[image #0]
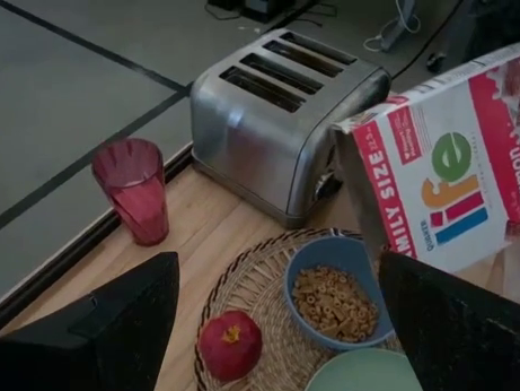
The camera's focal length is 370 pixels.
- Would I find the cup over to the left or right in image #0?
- left
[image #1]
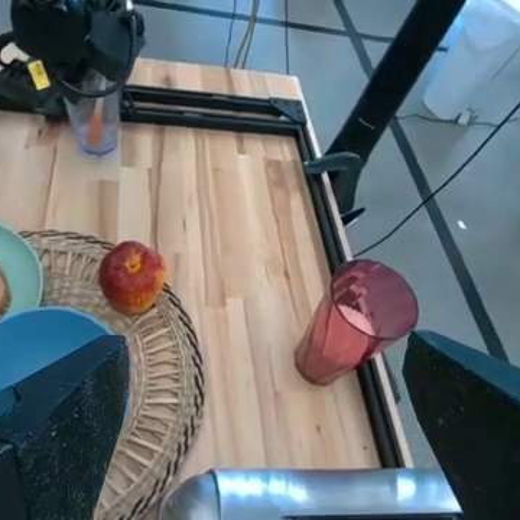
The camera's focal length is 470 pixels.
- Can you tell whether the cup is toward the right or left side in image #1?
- right
